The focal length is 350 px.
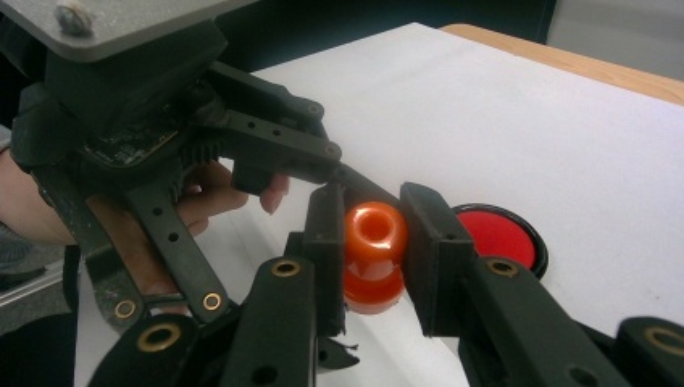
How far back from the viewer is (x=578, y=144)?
0.947ft

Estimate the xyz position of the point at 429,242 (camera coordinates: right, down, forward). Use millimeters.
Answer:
(19, 11, 75)

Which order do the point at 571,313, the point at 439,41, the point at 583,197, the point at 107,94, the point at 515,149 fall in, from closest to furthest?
the point at 107,94, the point at 571,313, the point at 583,197, the point at 515,149, the point at 439,41

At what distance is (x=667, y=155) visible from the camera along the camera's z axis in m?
0.267

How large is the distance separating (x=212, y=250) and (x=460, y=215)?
0.171 m

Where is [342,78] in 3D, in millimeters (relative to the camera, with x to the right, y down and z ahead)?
(2, -143, 436)

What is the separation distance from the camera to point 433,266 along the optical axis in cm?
7.5

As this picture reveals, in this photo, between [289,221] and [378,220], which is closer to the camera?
[378,220]

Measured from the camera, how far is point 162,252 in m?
0.104

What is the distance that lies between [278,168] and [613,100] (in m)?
0.354

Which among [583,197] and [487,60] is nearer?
[583,197]

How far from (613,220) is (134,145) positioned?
271 millimetres

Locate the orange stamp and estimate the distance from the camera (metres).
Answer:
[371, 257], 0.088 metres

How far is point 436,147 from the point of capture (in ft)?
1.012

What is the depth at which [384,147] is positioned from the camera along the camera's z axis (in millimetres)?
316

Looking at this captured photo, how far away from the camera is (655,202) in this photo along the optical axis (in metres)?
0.234

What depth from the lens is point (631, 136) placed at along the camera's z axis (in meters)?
0.289

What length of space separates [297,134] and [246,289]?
0.123 metres
